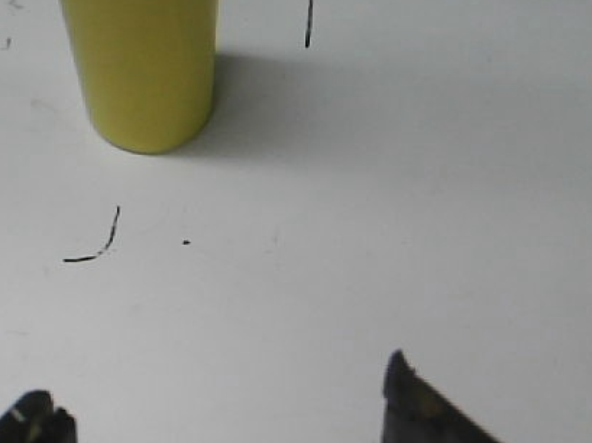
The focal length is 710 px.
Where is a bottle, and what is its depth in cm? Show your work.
Pixel: (132, 20)
Endpoints: (68, 33), (216, 33)
Span in pixels = 216 − 68 = 148 px
Actual span ≈ 5.9 cm
Distance from the camera = focal length × actual span ÷ span in pixels = 710 × 5.9 ÷ 148 = 28.3 cm
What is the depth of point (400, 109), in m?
0.364
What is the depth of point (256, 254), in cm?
33.1
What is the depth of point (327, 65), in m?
0.373
